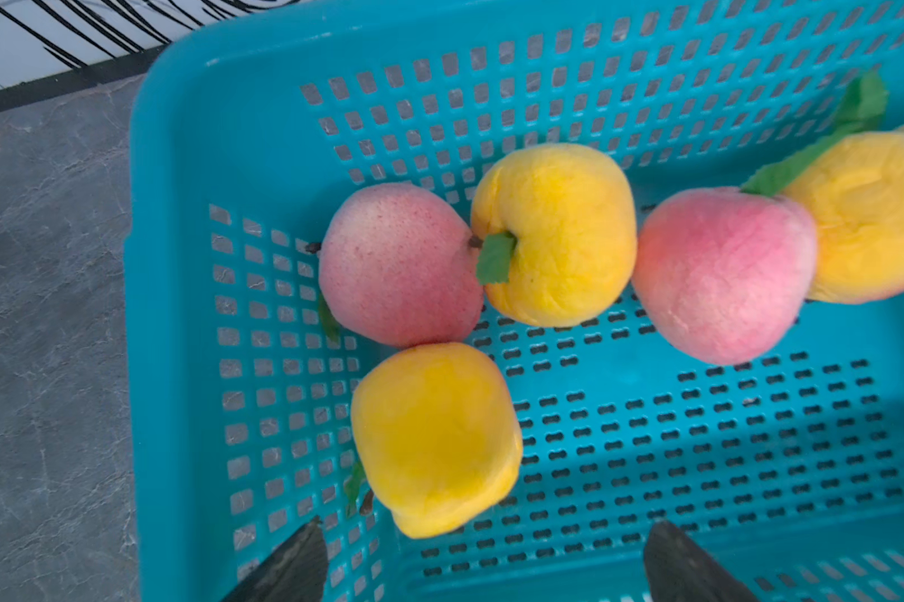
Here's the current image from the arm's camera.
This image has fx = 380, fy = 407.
### From the wrist camera's point of view, how high or low is the pink peach at x=724, y=270 relative to the gripper's aim? No need to be exact.
4 cm up

### How far must the end effector move forward until its tips are level with the teal basket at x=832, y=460? No need to be exact.
8 cm

### How far must I translate sideways so my jaws align with the pink peach at x=724, y=270? No need to be exact.
9 cm right

### Give the lateral move that would center the gripper on the teal basket. No need to be exact.
18 cm right

### How far in front of the tool tip does the pink peach at x=724, y=270 sit along the gripper's pointing direction, ignoring sideways offset? No need to be exact.
7 cm

